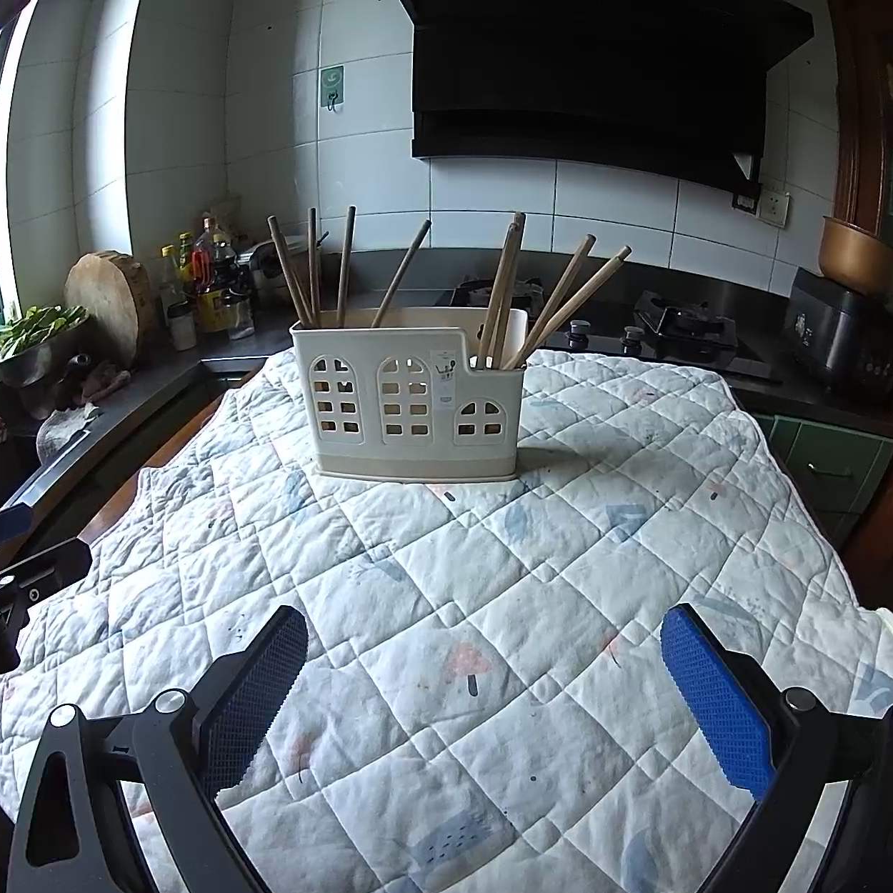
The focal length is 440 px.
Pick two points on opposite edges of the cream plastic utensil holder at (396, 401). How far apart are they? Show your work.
True size ~ 15.8 cm
Opposite edges: (407, 308), (407, 481)
Size in pixels = 481 - 308 = 173 px
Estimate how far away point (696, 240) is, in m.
0.965
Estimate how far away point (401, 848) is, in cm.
16.1
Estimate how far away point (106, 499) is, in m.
0.541
